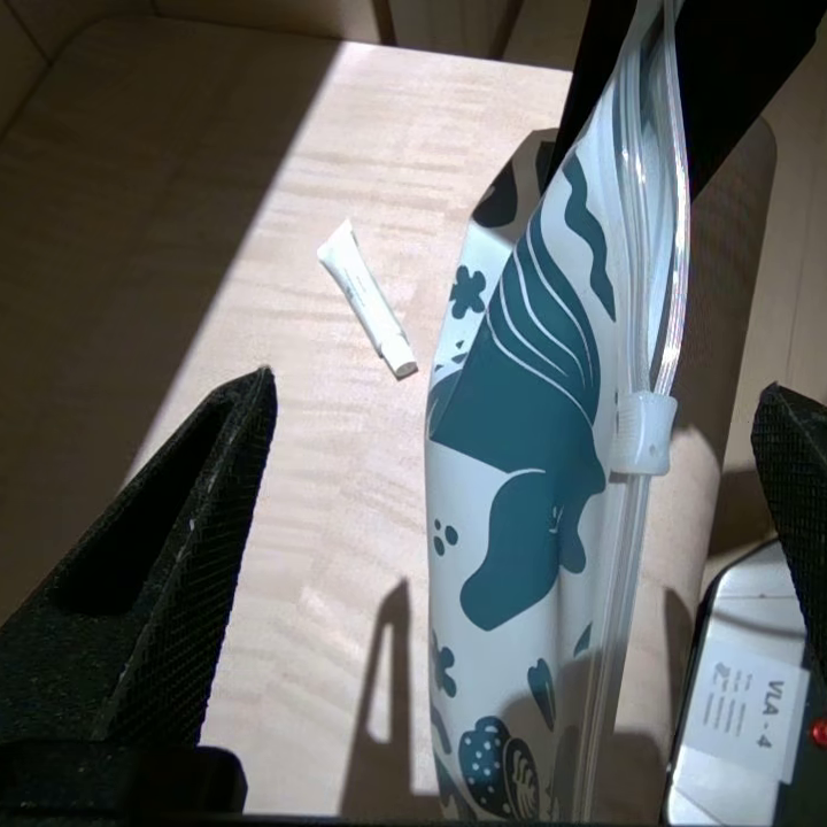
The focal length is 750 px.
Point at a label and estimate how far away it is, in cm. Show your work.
Location: (748, 696)
Edge pixels: (734, 762), (762, 656)
Span in pixels = sqrt((762 - 734)**2 + (762 - 656)**2) = 110 px
Real span ~ 10.1 cm
Depth = focal length * real span / span in pixels = 750 * 10.1 / 110 = 68.9 cm
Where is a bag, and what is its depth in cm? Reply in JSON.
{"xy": [589, 383], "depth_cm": 13.0}
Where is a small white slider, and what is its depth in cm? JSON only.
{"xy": [340, 256], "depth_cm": 31.0}
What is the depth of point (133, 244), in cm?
33.4
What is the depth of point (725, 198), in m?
0.314
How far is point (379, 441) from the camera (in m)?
0.283
